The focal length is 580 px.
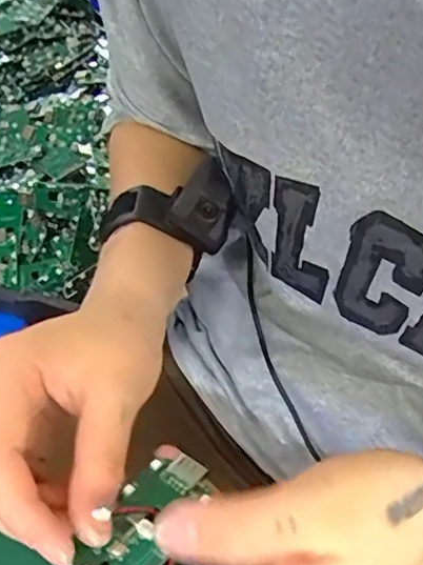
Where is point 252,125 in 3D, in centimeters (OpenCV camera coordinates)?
(1.9, -7.3, 27.3)

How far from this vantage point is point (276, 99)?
249mm

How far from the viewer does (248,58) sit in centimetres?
24.6

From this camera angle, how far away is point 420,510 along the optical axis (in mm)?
199

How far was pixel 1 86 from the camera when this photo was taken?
2.119 ft

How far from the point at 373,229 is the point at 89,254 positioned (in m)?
0.264

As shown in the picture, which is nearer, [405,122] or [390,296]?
[405,122]

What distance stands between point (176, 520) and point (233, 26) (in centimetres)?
19.4

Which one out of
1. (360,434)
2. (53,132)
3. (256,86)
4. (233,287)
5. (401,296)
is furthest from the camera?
(53,132)

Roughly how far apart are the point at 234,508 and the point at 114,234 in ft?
0.624

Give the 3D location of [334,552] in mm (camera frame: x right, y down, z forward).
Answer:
(39, 87, 185)

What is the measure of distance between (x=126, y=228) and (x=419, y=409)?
0.663ft

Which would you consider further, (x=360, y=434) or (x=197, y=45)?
(x=360, y=434)

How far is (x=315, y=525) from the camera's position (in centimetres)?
18.4

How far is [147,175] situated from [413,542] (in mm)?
298

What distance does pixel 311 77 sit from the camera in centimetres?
23.8

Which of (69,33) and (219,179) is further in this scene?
(69,33)

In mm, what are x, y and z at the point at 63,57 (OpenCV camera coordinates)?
(-158, -240, 629)

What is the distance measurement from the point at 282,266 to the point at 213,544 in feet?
0.547

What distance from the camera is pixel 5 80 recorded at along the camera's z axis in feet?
2.124

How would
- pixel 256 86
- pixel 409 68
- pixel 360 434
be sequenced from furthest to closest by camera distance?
pixel 360 434 > pixel 256 86 > pixel 409 68

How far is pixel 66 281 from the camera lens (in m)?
0.442

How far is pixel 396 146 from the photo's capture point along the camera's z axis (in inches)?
9.25
